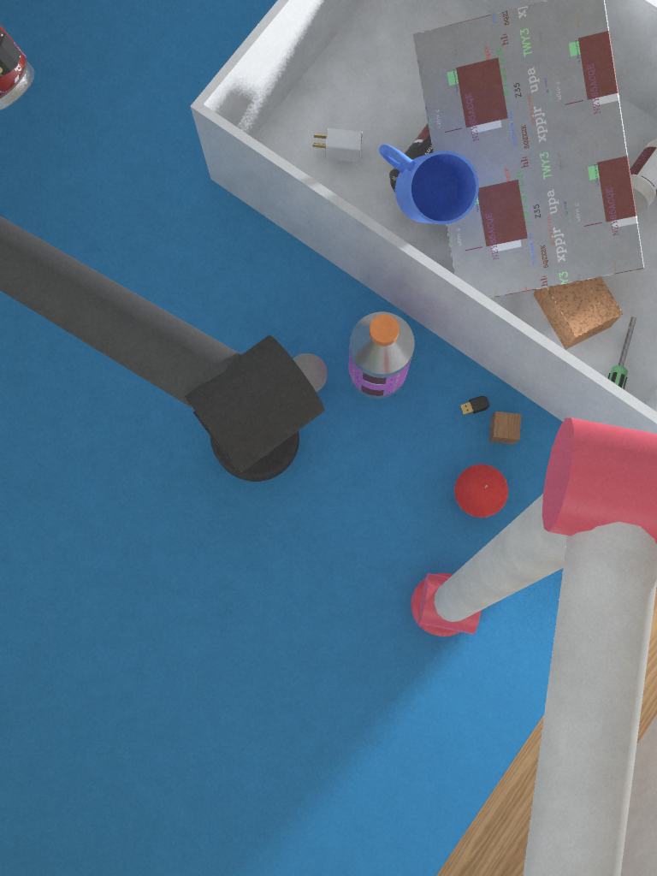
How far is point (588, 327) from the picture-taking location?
1080mm

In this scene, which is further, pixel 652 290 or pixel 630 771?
pixel 652 290

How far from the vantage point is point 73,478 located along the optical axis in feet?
3.633

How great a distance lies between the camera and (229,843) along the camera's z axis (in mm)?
1030

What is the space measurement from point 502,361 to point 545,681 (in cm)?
36.2

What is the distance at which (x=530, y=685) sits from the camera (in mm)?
1059

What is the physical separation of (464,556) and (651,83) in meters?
0.608

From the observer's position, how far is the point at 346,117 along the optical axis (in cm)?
118.8

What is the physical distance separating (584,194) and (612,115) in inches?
3.30

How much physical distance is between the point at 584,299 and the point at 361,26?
46.2 centimetres

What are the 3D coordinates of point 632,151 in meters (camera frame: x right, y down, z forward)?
(0.377, -0.355, 1.176)

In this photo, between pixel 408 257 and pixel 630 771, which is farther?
pixel 408 257

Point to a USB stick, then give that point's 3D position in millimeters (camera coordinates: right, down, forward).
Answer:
(476,405), at (173, -38, 1110)

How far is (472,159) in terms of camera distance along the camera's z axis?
1028 mm

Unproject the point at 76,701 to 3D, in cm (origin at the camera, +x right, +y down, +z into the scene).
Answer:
(-28.2, 29.4, 106.0)

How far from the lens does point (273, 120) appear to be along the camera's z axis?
1.188 meters

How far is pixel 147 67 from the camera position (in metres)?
1.207

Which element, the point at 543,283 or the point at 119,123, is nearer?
the point at 543,283
